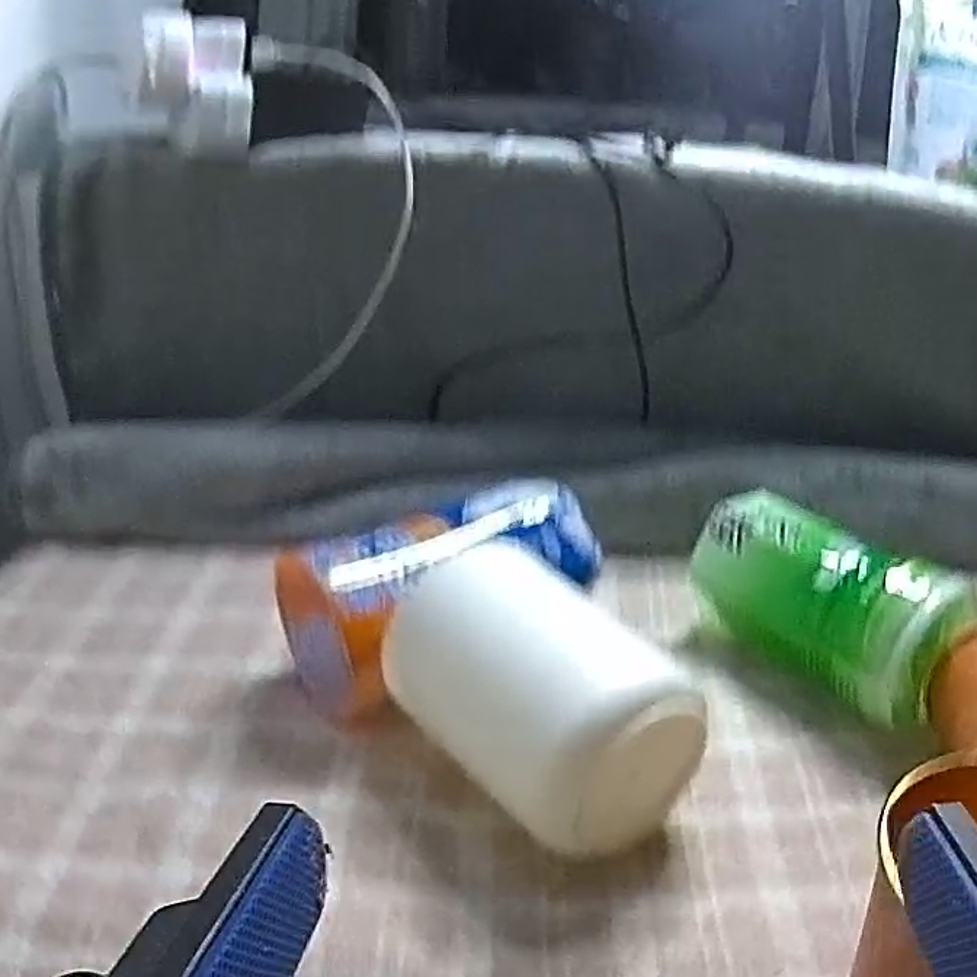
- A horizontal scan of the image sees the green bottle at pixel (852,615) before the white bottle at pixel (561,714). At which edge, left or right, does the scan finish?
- Left.
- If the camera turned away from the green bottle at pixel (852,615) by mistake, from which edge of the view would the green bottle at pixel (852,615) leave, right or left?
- Right.
